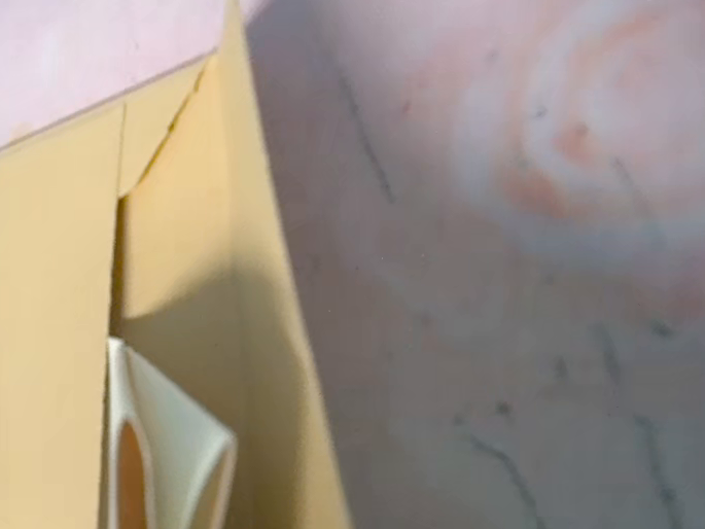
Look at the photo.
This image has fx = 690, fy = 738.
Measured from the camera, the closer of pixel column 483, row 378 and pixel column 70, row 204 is pixel column 483, row 378.
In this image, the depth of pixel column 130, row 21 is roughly 10.5 cm.
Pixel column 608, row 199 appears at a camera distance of 8.1 cm.
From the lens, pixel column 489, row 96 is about 8.6 cm away.
